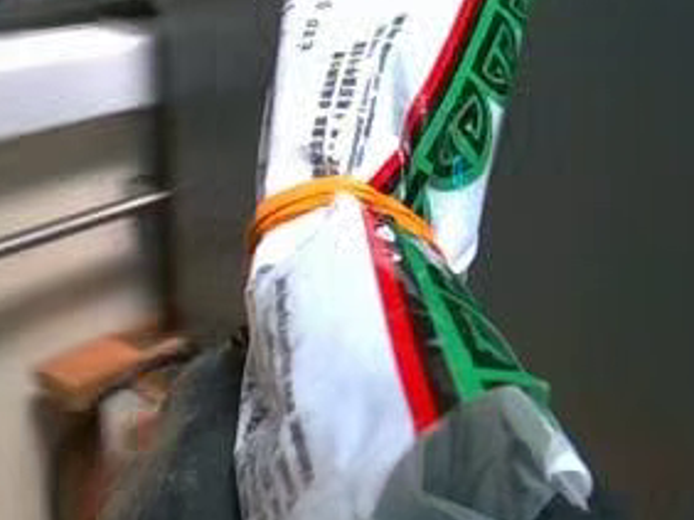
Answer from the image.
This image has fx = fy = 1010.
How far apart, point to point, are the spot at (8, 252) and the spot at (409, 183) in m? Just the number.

0.422

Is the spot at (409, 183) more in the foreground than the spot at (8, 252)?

yes

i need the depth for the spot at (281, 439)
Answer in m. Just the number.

0.064

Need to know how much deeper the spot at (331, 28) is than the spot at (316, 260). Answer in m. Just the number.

0.033

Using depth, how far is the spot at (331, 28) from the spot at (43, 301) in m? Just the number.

0.449

